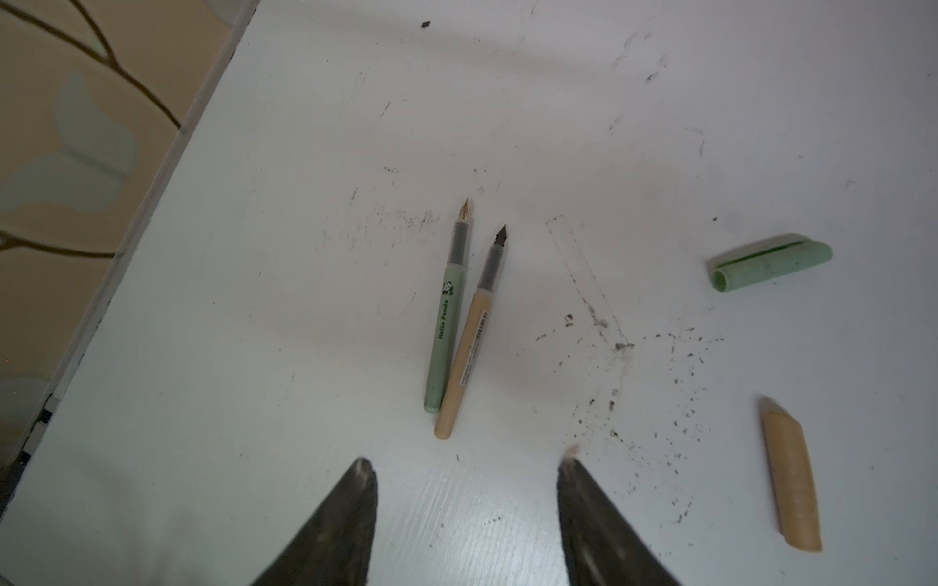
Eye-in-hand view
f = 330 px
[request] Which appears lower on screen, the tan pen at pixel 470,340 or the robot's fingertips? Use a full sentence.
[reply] In the frame, the robot's fingertips appear lower than the tan pen at pixel 470,340.
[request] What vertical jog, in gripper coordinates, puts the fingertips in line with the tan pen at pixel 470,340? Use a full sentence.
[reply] The TCP, moving up or down in gripper coordinates to center on the tan pen at pixel 470,340, needs to go 2.2 cm down.
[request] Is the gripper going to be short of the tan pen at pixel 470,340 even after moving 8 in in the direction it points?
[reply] No.
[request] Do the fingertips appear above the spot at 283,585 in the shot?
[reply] Yes.
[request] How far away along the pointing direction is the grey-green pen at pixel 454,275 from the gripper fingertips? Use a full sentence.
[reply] Moving straight along its axis, the tool tip reaches the level of the grey-green pen at pixel 454,275 after 12.0 cm.
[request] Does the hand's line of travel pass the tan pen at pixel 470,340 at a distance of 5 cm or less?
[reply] Yes.
